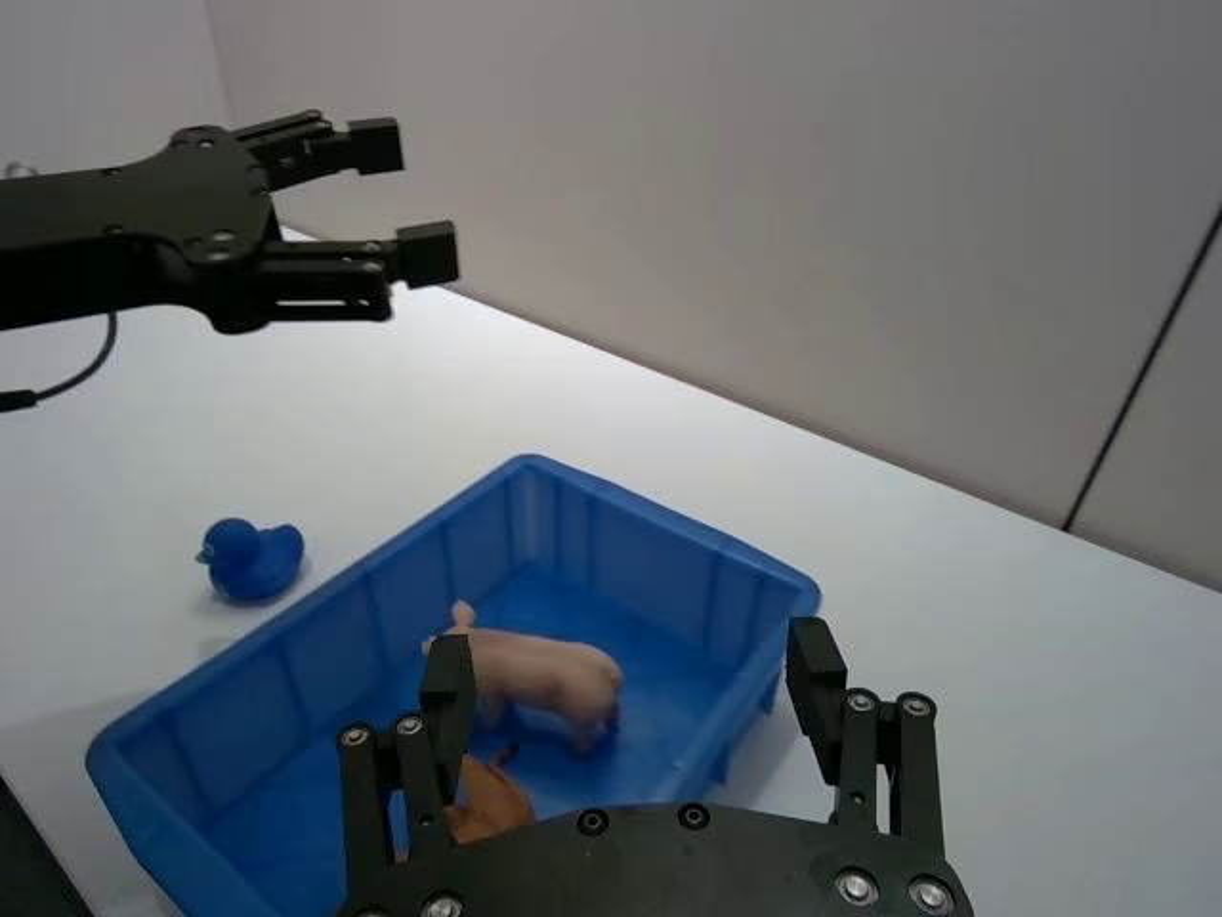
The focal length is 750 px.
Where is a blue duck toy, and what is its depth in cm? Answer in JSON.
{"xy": [252, 562], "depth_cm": 40.4}
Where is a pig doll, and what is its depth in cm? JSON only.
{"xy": [569, 679], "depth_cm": 31.9}
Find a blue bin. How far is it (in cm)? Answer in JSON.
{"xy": [218, 774], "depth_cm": 30.3}
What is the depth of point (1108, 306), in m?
0.429
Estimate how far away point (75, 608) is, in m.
0.416
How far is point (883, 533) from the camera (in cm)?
48.1
